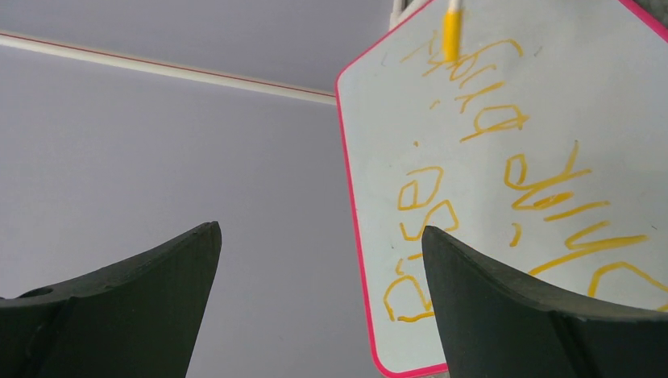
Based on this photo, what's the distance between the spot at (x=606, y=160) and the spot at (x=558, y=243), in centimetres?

~6.8 centimetres

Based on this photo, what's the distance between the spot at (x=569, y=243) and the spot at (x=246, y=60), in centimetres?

~63.1 centimetres

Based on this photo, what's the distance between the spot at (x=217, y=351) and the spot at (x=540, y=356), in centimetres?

~68.7 centimetres

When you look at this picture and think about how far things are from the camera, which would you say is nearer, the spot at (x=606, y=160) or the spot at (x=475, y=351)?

The spot at (x=475, y=351)

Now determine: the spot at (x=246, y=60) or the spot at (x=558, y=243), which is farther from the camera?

The spot at (x=246, y=60)

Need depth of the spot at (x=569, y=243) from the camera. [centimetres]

~23.9 centimetres

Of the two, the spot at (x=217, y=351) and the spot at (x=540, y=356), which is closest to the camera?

The spot at (x=540, y=356)

